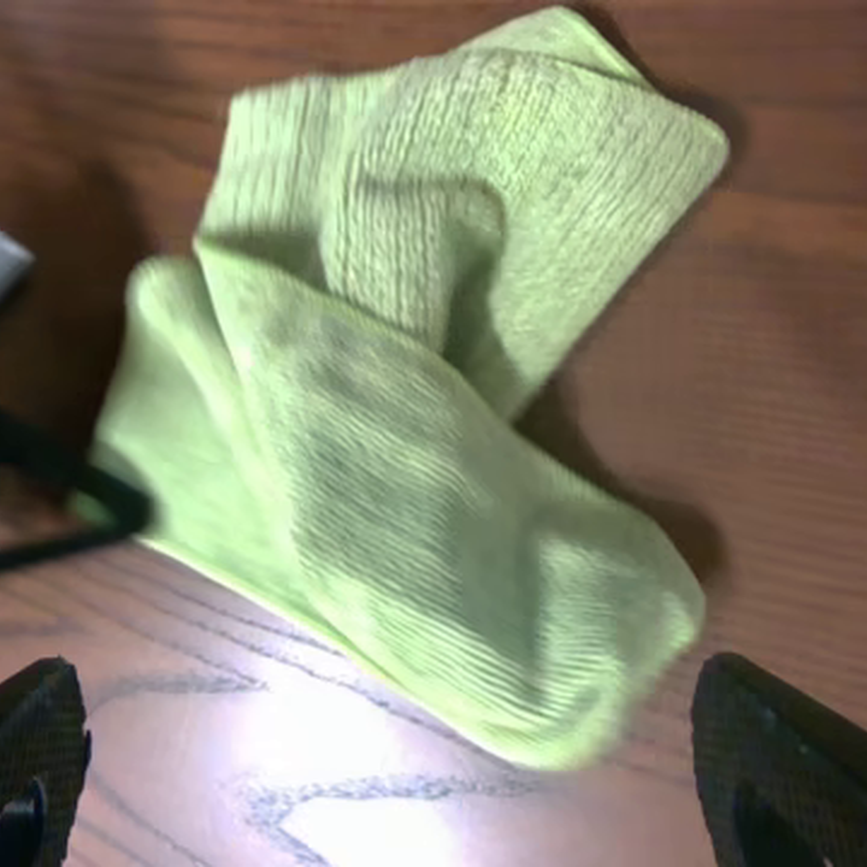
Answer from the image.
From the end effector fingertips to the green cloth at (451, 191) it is 18.9 cm.
